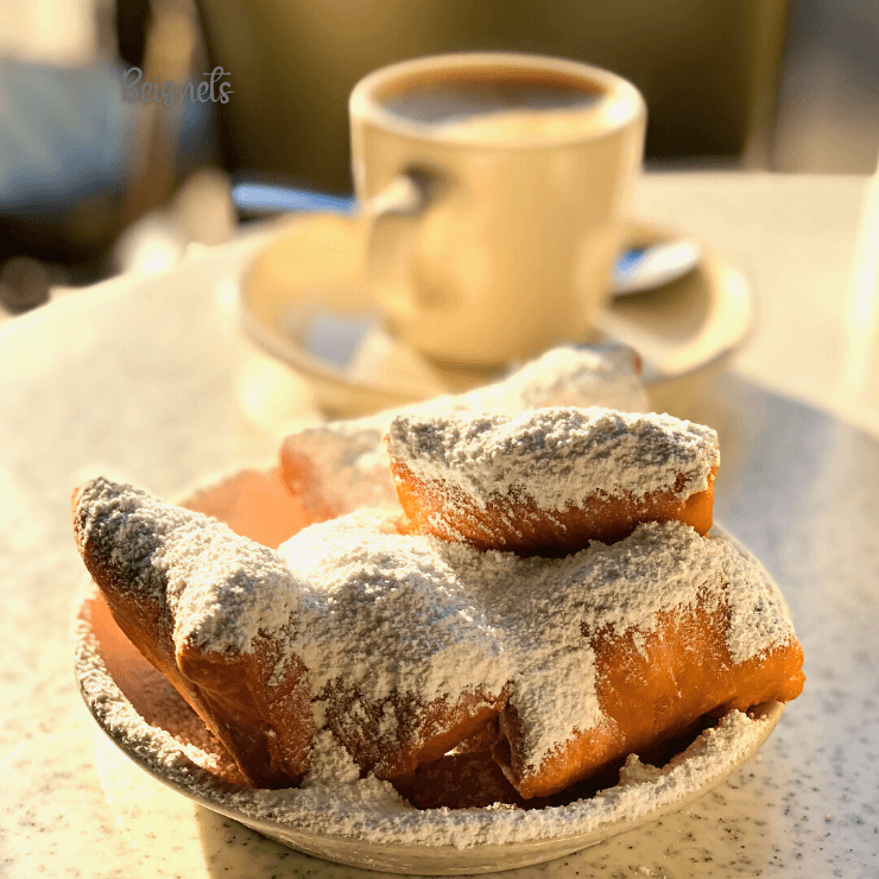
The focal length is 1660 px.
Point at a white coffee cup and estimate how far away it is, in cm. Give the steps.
Position in the image: (494, 198)
Edge pixels: (470, 362), (513, 56)
Apparent size = √((513 − 470)² + (362 − 56)²) = 309 px
True size ≈ 9.4 cm
Distance = focal length × true size / apparent size = 1660 × 9.4 / 309 = 50.5 cm
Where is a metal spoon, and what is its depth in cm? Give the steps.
Position in the image: (624, 272)
Edge pixels: (232, 190), (691, 269)
Apparent size = √((691 − 232)² + (269 − 190)²) = 466 px
True size ≈ 15.5 cm
Distance = focal length × true size / apparent size = 1660 × 15.5 / 466 = 55.2 cm
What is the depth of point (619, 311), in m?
0.550
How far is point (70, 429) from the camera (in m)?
0.479
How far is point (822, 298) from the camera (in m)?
0.572
